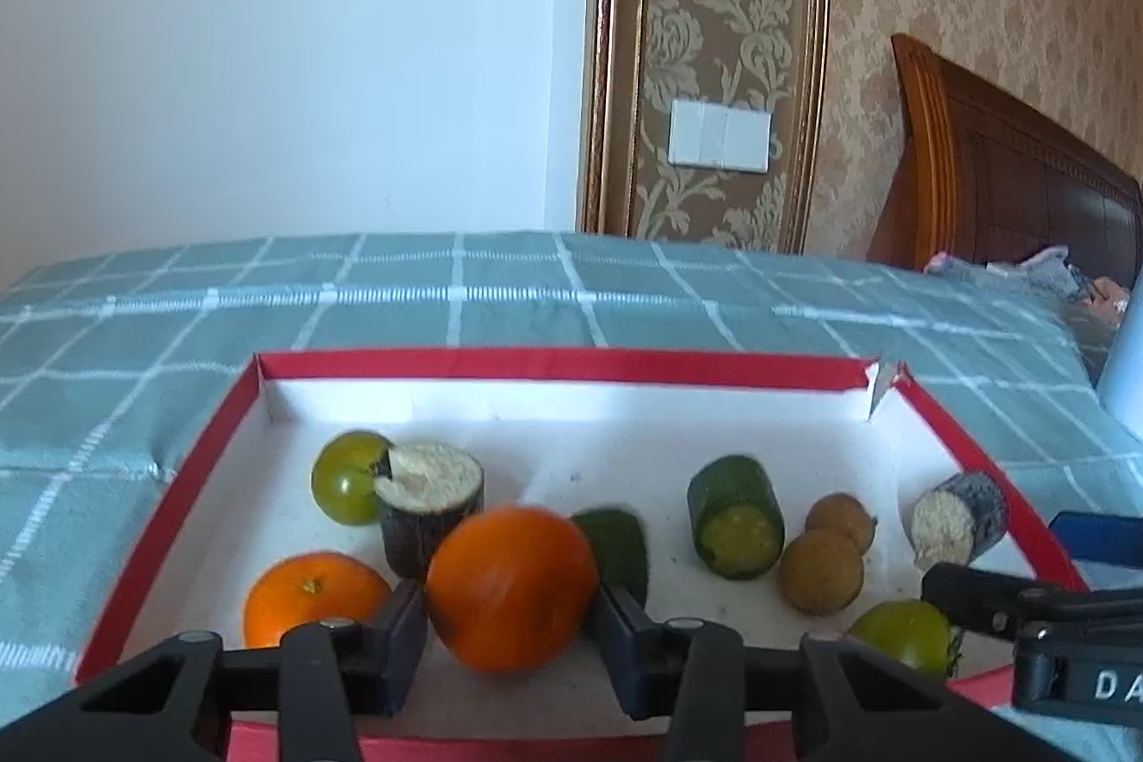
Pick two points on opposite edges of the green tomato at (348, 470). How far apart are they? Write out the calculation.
Actual size ≈ 3.2 cm
Edge pixels: (339, 524), (356, 430)
Apparent size = √((356 − 339)² + (524 − 430)²) = 96 px
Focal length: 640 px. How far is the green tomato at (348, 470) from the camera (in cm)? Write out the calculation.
Distance = focal length × actual size ÷ apparent size = 640 × 3.2 ÷ 96 = 21.3 cm
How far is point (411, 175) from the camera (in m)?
0.76
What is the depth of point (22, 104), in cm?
53.3
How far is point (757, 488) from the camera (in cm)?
20.6
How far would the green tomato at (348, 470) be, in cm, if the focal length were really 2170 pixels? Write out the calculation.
Distance = focal length × actual size ÷ apparent size = 2170 × 3.2 ÷ 96 = 72.3 cm
